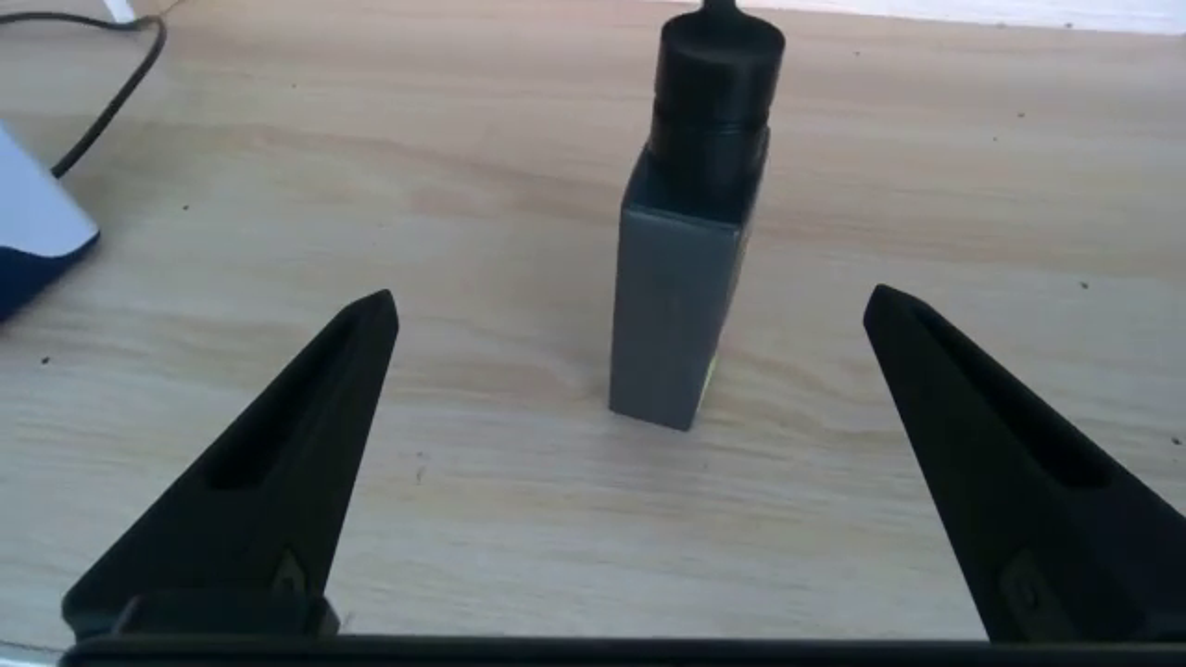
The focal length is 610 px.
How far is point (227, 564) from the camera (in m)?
0.063
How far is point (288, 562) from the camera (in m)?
0.074
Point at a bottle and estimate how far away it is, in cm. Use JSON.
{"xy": [690, 260], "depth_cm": 16.2}
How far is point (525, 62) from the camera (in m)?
0.392
